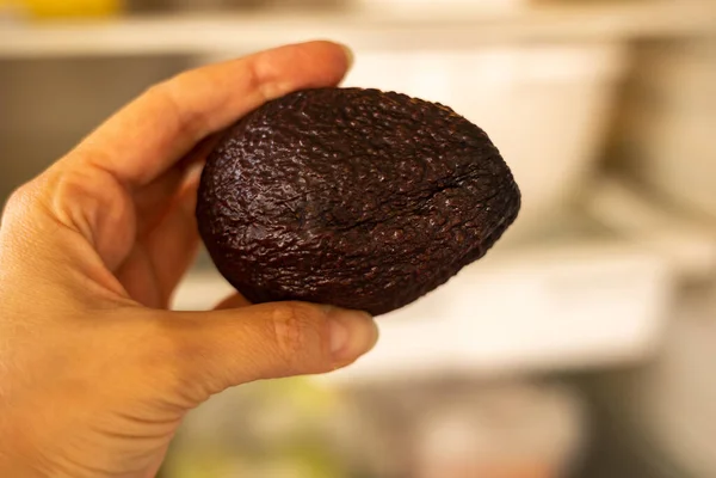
longest extent of the avocado = 3.8 in
the avocado real width = 2.6 in
the avocado distance from viewpoint = 13.0 in
